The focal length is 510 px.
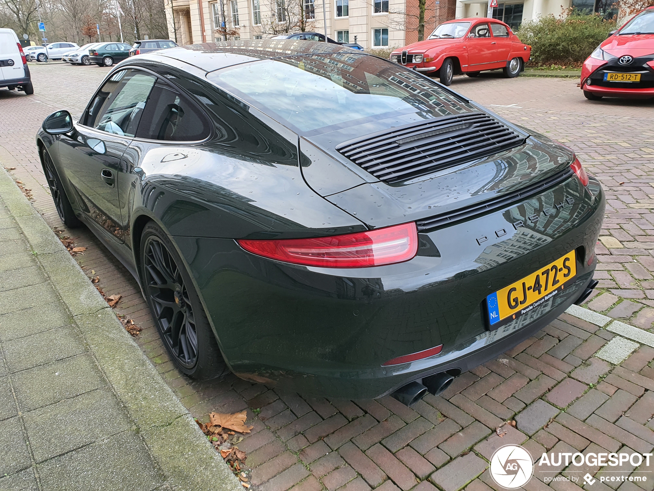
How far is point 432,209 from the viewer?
5.74 ft

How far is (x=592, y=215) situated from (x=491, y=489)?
3.91 feet

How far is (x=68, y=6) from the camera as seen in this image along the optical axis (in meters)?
65.8

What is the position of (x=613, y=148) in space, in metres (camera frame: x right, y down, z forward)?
(3.55, -1.21, 6.36)

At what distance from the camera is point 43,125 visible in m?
3.80

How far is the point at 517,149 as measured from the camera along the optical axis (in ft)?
7.38

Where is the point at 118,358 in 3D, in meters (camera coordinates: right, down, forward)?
(-1.08, 0.59, 2.67)

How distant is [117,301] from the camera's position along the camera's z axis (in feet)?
11.2

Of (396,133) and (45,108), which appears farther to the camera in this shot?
(45,108)

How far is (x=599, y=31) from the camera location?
1661cm

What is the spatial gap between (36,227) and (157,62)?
2.50 meters

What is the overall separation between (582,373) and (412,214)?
1.35 meters

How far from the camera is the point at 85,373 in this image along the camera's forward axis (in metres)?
2.57

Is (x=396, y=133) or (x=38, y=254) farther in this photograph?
(x=38, y=254)

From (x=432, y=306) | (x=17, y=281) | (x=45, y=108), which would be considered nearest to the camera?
(x=432, y=306)

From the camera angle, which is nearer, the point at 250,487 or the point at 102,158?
the point at 250,487

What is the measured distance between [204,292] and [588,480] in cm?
160

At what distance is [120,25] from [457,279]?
61.7 meters

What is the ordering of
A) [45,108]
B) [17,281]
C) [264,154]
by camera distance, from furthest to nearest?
[45,108]
[17,281]
[264,154]

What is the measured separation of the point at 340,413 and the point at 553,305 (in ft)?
3.35

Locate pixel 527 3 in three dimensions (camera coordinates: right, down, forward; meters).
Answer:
(10.32, -12.45, 26.45)

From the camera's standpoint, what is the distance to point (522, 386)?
2361mm

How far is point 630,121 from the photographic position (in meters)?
7.86
